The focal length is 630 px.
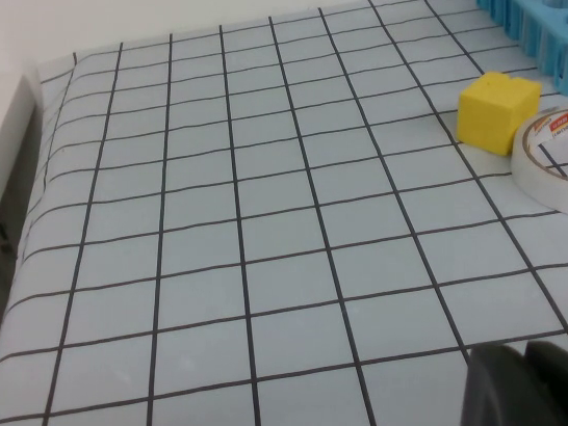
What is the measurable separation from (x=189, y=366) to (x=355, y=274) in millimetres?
96

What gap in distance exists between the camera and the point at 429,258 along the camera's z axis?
1.087ft

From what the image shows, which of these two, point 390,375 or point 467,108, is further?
point 467,108

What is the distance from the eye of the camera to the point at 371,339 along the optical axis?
294mm

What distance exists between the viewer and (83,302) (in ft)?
1.092

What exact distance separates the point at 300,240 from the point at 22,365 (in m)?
0.155

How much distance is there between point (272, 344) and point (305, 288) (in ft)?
0.127

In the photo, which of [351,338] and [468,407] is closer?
[468,407]

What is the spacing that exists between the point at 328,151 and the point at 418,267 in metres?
0.121

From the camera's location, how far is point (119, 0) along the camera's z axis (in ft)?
1.880

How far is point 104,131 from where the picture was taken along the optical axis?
47.2cm

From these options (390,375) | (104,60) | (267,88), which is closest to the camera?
(390,375)

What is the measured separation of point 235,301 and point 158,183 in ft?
0.409

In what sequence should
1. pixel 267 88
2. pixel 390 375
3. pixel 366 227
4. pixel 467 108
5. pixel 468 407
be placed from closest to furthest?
pixel 468 407 → pixel 390 375 → pixel 366 227 → pixel 467 108 → pixel 267 88

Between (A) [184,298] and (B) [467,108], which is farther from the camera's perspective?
(B) [467,108]

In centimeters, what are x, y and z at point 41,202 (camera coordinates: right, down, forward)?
(-16.1, -0.7, 41.9)

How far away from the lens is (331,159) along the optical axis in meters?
0.410

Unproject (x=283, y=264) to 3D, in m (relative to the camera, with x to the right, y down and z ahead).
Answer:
(0.000, 0.028, 0.339)

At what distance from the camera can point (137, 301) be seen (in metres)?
0.329

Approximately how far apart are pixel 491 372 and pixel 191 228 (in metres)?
0.287

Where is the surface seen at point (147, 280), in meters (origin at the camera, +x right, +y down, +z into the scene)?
(-0.074, 0.036, 0.341)

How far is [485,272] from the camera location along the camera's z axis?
12.58 inches

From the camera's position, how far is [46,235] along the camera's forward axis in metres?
0.384
